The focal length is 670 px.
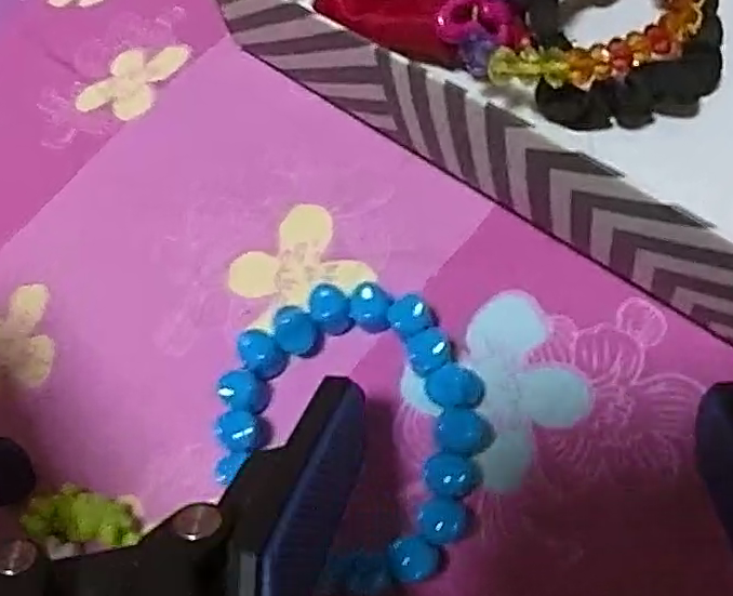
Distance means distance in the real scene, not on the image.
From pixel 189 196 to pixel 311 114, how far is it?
41 millimetres

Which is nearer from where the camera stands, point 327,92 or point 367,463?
point 367,463

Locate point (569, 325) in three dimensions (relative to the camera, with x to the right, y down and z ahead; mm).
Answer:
(43, 6, 137)

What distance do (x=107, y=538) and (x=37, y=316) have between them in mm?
68

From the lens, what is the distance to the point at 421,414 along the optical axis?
136mm

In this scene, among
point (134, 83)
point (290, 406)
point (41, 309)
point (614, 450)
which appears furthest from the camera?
point (134, 83)

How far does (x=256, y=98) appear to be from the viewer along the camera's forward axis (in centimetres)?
18.9

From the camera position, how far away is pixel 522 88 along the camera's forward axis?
16.8 cm

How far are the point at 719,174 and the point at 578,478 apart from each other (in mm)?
82

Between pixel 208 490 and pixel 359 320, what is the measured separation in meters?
0.051

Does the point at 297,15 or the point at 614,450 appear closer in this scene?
the point at 614,450

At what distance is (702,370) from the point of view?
0.409 feet

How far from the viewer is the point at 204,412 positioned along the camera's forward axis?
14.7cm

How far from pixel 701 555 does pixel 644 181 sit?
0.088 metres

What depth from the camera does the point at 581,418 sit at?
0.417ft

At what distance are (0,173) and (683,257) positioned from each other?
21.2cm

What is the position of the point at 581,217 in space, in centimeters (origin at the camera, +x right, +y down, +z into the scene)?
(4.3, -1.6, 12.6)

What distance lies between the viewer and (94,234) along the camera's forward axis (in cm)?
17.9

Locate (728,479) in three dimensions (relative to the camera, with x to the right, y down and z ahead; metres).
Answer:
(0.056, 0.031, 0.092)

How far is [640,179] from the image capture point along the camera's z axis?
0.147 meters

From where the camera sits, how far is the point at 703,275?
0.358ft

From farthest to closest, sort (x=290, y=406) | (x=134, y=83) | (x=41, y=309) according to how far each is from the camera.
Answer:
(x=134, y=83)
(x=41, y=309)
(x=290, y=406)

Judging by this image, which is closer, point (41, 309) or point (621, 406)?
point (621, 406)
